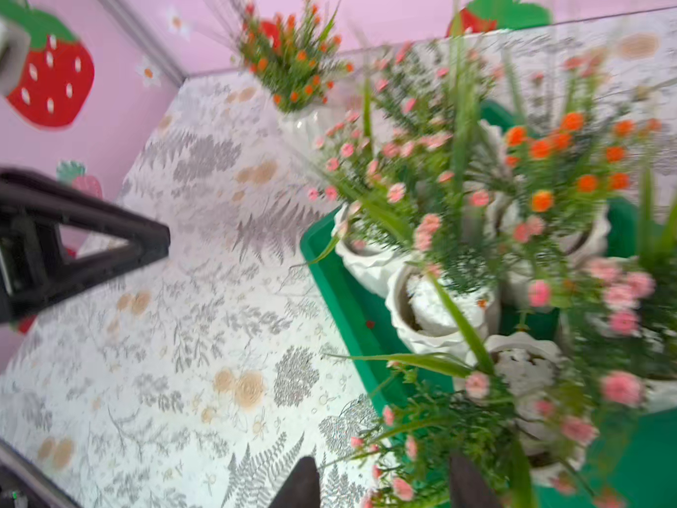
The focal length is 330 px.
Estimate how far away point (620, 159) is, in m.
0.166
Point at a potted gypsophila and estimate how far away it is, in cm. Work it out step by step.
Pixel: (286, 50)
Endpoints: (259, 81), (340, 36)
Size in the image = √((340 − 259)² + (81 − 36)²) = 93 px
Actual size ≈ 9.8 cm
Distance = focal length × actual size ÷ size in the image = 330 × 9.8 ÷ 93 = 34.8 cm
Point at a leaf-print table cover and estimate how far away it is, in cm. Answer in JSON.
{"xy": [168, 390], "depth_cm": 42.0}
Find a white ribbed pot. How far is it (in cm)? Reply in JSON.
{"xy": [371, 265], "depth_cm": 28.8}
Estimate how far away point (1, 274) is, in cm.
15.8
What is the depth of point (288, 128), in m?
0.417
